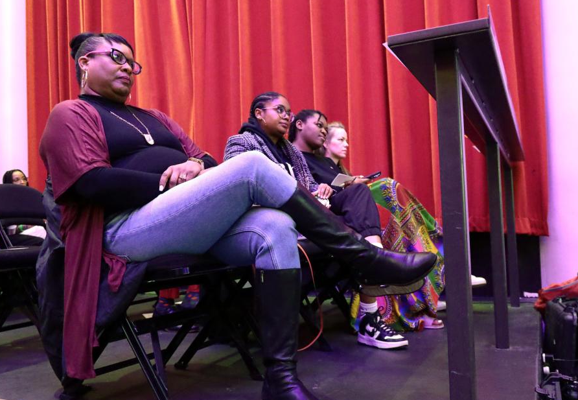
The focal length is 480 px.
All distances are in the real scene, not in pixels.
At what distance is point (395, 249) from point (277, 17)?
170 centimetres

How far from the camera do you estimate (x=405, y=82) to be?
2.66 meters

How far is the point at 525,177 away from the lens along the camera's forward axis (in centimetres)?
244

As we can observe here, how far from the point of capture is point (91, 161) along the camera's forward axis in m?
1.20

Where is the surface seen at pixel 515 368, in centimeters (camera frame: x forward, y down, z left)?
(142, 50, -67)

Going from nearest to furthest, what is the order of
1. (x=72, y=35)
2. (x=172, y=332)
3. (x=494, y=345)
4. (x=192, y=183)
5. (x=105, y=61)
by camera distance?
(x=192, y=183), (x=105, y=61), (x=494, y=345), (x=172, y=332), (x=72, y=35)

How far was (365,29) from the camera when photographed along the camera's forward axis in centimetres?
281

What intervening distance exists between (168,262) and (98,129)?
407mm

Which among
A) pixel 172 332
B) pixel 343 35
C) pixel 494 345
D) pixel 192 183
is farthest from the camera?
pixel 343 35

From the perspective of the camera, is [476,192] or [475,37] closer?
[475,37]

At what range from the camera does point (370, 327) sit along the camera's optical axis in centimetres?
182

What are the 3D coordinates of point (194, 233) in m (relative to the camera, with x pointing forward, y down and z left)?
(1.21, 0.08, 0.24)

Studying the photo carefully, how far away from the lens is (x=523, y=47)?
8.16 ft

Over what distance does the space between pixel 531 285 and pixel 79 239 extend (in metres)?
2.26

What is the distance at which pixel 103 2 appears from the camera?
3.62 m

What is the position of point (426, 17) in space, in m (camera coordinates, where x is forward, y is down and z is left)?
(2.58, -0.98, -0.74)

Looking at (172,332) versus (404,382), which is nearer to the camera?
(404,382)

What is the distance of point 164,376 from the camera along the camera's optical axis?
131cm

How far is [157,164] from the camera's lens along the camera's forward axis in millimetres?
1380

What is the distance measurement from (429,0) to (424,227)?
1.26 meters

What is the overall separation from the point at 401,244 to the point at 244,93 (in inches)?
59.4

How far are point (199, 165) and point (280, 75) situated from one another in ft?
5.78
